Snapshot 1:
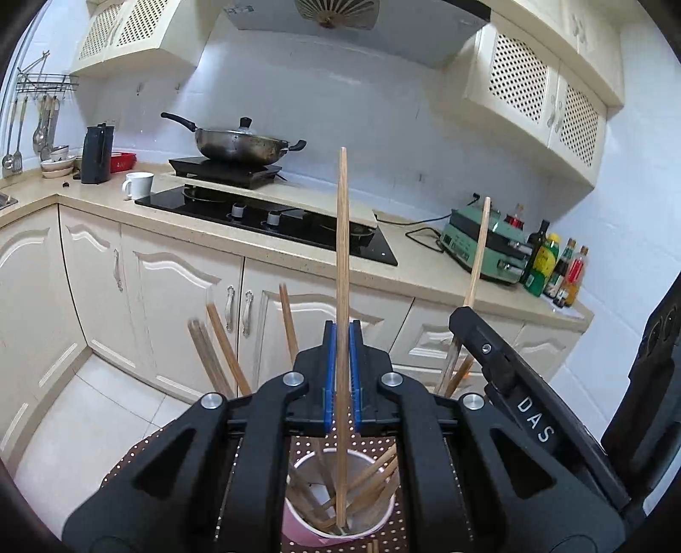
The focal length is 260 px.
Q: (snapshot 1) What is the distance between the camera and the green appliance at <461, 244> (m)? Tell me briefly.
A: Estimated at 0.815 m.
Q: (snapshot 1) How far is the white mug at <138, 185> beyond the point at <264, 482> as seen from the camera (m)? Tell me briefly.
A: The white mug at <138, 185> is 0.532 m farther back.
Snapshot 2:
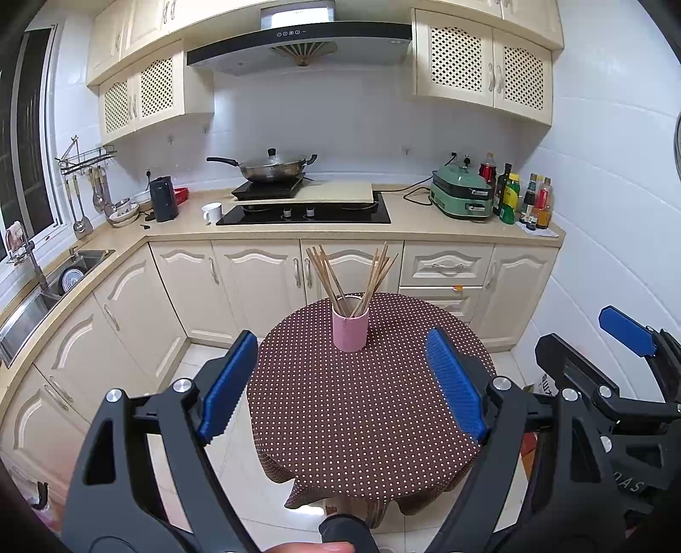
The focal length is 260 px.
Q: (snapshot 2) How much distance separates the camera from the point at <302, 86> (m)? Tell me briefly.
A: Somewhere near 1.173 m.
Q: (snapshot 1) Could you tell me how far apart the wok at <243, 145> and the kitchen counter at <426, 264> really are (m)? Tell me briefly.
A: Somewhere around 0.626 m.
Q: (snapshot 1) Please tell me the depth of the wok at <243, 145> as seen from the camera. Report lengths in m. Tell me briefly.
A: Somewhere near 0.650 m.
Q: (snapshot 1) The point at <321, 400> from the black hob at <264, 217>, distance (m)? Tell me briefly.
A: It's about 0.634 m.
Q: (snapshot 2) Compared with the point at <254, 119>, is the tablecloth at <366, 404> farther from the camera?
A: nope
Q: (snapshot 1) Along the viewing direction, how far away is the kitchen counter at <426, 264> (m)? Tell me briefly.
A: About 0.734 m.
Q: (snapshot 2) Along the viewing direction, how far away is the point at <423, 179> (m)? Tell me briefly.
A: I'd say 1.411 m.
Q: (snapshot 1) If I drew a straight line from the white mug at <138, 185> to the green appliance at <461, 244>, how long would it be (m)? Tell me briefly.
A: 1.035 m or so.
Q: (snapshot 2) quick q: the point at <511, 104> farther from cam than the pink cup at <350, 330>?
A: yep
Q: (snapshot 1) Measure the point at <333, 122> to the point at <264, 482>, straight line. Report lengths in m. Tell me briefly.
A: Roughly 1.104 m.
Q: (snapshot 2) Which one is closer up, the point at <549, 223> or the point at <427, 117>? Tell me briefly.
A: The point at <549, 223> is in front.
